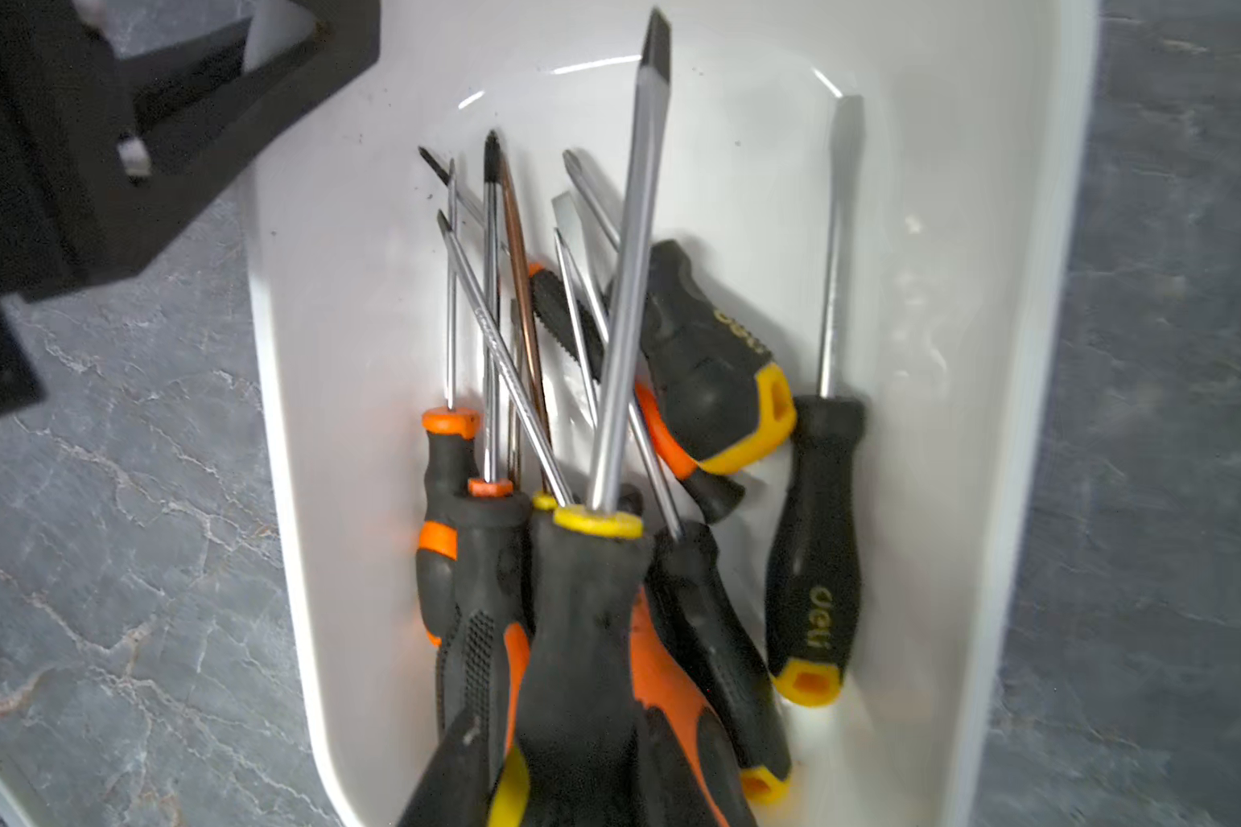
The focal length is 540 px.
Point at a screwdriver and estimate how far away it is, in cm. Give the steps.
Location: (719, 383)
Opposite edges: (653, 384), (746, 329)
Size in pixels = √((746 - 653)² + (384 - 329)²) = 108 px
Physical size ≈ 2.7 cm
Depth = focal length · physical size / size in pixels = 540 · 2.7 / 108 = 13.5 cm
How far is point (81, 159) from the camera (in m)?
0.08
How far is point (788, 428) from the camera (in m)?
0.14
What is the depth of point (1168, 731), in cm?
17.0
